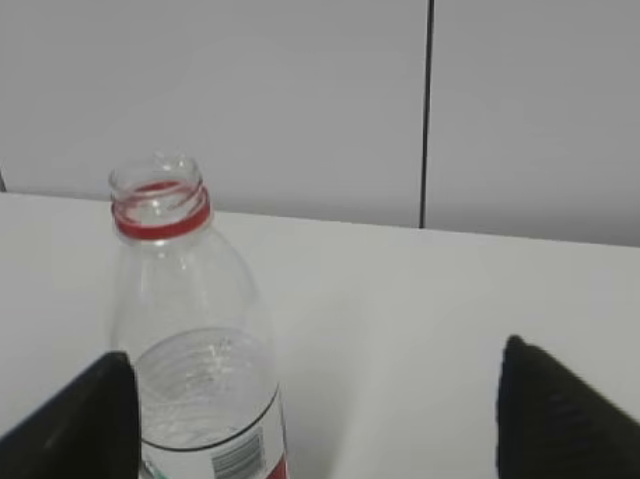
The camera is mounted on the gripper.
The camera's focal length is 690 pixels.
Between pixel (x=58, y=49) and pixel (x=69, y=320), what's the distance in cm? No need to be exact.

23

Between pixel (x=454, y=273) and pixel (x=136, y=140), what's the distance in cm? No need to be exact.

30

Between pixel (x=398, y=107) and pixel (x=486, y=10), what's the distance in cm? No need to be exact.

10

